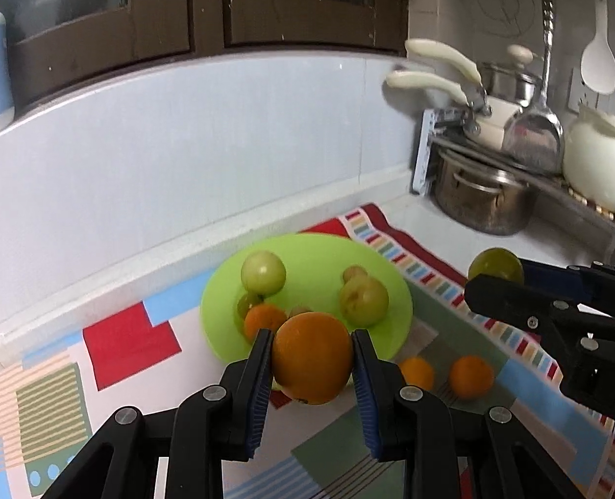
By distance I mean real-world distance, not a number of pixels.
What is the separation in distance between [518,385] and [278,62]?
0.428 meters

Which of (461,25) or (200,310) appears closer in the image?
(200,310)

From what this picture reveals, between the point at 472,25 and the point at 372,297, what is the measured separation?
0.531 m

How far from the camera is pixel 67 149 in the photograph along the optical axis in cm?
20.2

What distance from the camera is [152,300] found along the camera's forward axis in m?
0.310

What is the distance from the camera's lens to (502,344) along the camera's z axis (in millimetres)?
266

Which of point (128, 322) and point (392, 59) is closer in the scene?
point (128, 322)

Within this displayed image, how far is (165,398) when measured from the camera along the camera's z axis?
0.228 meters

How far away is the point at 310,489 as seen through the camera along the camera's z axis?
0.558ft

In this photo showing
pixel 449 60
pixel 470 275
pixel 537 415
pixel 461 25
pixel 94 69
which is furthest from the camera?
pixel 461 25

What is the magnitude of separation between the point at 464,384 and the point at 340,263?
202mm

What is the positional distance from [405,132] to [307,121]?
21.6 cm

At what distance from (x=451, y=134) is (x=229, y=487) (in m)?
0.557

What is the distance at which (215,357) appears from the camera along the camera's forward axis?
0.885 ft

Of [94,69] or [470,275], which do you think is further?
[94,69]

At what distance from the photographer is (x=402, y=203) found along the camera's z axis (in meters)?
0.512

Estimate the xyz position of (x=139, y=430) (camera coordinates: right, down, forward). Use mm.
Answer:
(-45, 47, 60)

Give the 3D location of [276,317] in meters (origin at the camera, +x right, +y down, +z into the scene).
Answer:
(-0.028, 0.061, 0.263)

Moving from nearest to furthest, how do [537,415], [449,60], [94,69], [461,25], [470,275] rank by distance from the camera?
[470,275]
[537,415]
[94,69]
[449,60]
[461,25]

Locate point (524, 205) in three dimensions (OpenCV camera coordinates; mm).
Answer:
(352, -74, 394)

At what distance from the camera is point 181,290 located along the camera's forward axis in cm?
32.7

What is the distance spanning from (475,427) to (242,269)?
283 mm

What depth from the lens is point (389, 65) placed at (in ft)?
1.252
